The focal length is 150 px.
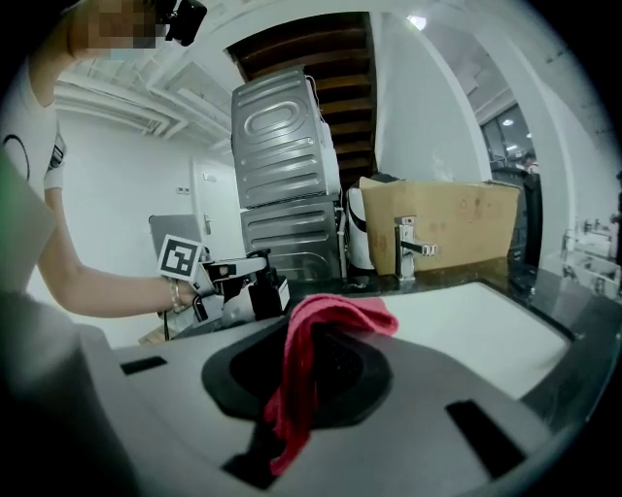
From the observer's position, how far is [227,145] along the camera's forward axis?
6.869 ft

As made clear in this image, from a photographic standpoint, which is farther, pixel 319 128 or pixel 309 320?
pixel 319 128

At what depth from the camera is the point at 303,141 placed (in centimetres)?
60.8

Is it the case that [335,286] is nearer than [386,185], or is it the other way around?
[335,286]

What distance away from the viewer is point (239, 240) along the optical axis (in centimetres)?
281.5

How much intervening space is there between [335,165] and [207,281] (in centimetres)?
70.1

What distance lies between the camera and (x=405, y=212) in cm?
38.4

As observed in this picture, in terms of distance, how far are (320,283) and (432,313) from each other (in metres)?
0.292

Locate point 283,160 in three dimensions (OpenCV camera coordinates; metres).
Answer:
(-0.095, -0.427, 0.649)

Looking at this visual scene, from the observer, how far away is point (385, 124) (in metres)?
1.297

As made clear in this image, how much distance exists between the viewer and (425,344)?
16.5 cm

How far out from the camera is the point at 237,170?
2.320 feet

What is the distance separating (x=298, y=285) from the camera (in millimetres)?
437

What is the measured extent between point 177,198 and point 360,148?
8.491 ft

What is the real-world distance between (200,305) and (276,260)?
550 mm

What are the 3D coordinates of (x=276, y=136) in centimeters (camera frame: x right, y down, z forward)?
(-13.3, -56.5, 62.8)

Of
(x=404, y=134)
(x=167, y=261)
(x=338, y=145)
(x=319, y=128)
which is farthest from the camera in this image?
(x=338, y=145)

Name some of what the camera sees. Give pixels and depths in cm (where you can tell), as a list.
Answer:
- dispenser (264,292): 29.3 cm
- cloth (335,315)
